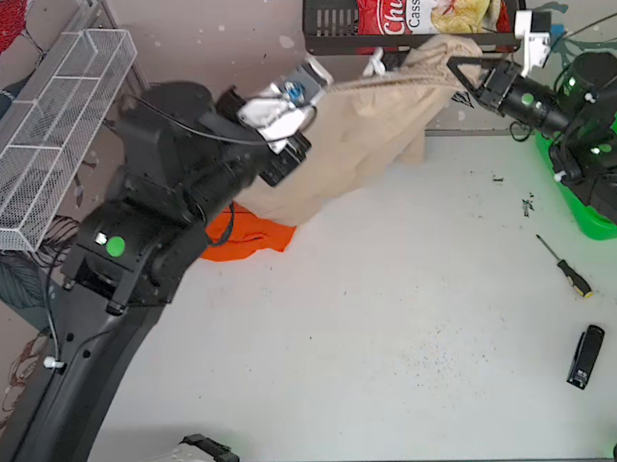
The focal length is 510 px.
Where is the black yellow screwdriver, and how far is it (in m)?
(578, 285), 0.959 m
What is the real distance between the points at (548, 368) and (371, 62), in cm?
59.8
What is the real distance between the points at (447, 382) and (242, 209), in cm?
49.6
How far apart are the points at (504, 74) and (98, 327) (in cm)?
52.5
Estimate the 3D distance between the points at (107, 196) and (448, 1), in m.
0.668
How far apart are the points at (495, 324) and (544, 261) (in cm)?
17.6
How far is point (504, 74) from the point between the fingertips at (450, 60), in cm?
9.8
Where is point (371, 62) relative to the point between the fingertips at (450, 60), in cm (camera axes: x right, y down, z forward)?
-11.2, 1.7, -6.6
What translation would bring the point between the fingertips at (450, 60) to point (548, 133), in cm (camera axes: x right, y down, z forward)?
12.0, 10.9, -5.7
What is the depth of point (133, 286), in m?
0.372
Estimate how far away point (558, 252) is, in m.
1.011
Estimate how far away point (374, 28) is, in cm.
90.5
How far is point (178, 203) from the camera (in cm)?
40.5
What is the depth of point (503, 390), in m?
0.853
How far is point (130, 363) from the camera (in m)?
0.587
